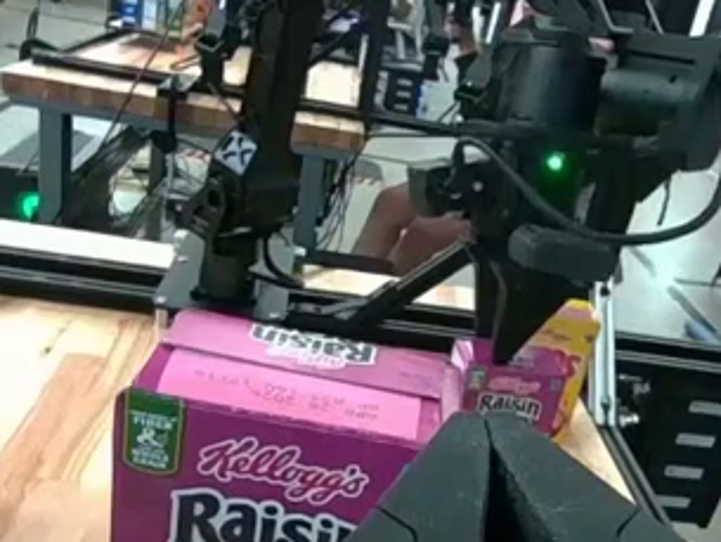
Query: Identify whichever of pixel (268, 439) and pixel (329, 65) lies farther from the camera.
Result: Pixel (329, 65).
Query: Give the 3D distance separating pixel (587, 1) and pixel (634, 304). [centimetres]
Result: 324.4cm.
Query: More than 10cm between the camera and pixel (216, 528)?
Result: Yes.
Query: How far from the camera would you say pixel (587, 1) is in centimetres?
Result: 44.7cm.
